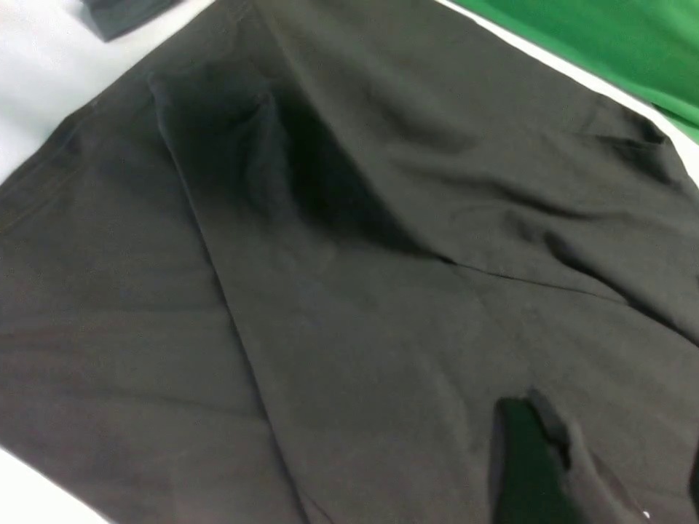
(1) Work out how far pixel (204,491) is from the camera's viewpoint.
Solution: About 0.396 m
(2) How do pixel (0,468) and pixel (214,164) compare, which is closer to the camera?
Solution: Pixel (0,468)
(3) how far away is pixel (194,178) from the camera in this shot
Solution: About 0.501 m
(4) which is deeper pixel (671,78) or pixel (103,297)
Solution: Pixel (671,78)
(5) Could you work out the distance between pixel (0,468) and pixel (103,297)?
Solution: About 0.118 m
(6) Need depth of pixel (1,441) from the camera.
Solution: About 0.402 m
